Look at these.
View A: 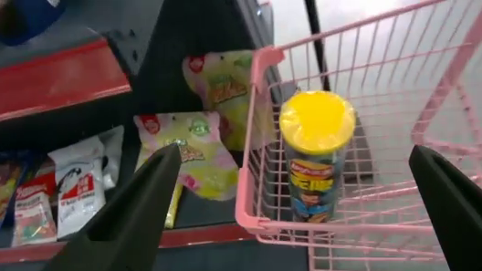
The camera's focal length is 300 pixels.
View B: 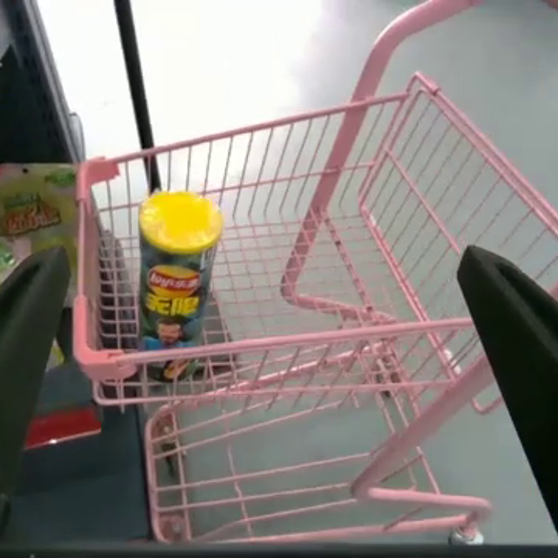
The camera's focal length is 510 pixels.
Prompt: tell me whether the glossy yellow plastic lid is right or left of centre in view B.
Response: Left.

